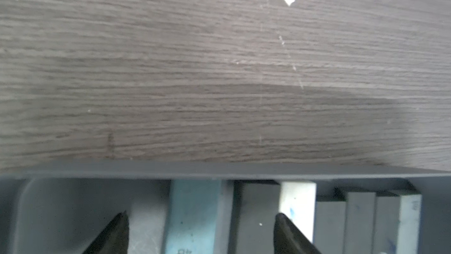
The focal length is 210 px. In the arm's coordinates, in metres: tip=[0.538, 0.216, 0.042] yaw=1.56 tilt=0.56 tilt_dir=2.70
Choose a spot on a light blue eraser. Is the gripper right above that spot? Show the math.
Light blue eraser: at (191, 226)
Going straight down, the gripper lands at: (199, 208)
Offset right in the image ≈ -0.005 m
Offset up in the image ≈ -0.008 m
Image right, in the arm's axes = (cos(yaw), sin(yaw)) = (cos(1.56), sin(1.56)) = (0.011, 1.000)
Image up, in the arm's axes = (-sin(yaw), cos(yaw)) = (-1.000, 0.011)
Move = offset right * image right + offset up * image up = -0.005 * (0.011, 1.000) + (-0.008) * (-1.000, 0.011) = (0.008, -0.005) m
New position = tip + move = (0.538, 0.216) + (0.008, -0.005) = (0.546, 0.211) m
Distance to move = sqrt(0.008^2 + (-0.005)^2) = 0.009 m
Lined up (within 0.02 m)? 0.009 < 0.02, so yes
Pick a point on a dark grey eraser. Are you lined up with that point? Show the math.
Dark grey eraser: at (252, 229)
Going straight down, the gripper lands at: (199, 208)
Offset right in the image ≈ 0.030 m
Offset up in the image ≈ -0.015 m
Image right, in the arm's axes = (cos(yaw), sin(yaw)) = (cos(1.56), sin(1.56)) = (0.011, 1.000)
Image up, in the arm's axes = (-sin(yaw), cos(yaw)) = (-1.000, 0.011)
Move = offset right * image right + offset up * image up = 0.030 * (0.011, 1.000) + (-0.015) * (-1.000, 0.011) = (0.015, 0.030) m
New position = tip + move = (0.538, 0.216) + (0.015, 0.030) = (0.553, 0.246) m
Distance to move = sqrt(0.015^2 + 0.030^2) = 0.034 m
Lined up (within 0.02 m)? 0.034 >= 0.02, so no
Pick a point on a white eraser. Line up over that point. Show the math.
White eraser: at (298, 203)
Going straight down, the gripper lands at: (199, 208)
Offset right in the image ≈ 0.057 m
Offset up in the image ≈ -0.003 m
Image right, in the arm's axes = (cos(yaw), sin(yaw)) = (cos(1.56), sin(1.56)) = (0.011, 1.000)
Image up, in the arm's axes = (-sin(yaw), cos(yaw)) = (-1.000, 0.011)
Move = offset right * image right + offset up * image up = 0.057 * (0.011, 1.000) + (-0.003) * (-1.000, 0.011) = (0.004, 0.057) m
New position = tip + move = (0.538, 0.216) + (0.004, 0.057) = (0.542, 0.273) m
Distance to move = sqrt(0.004^2 + 0.057^2) = 0.057 m
Lined up to begin with (within 0.02 m)? 0.057 >= 0.02, so no
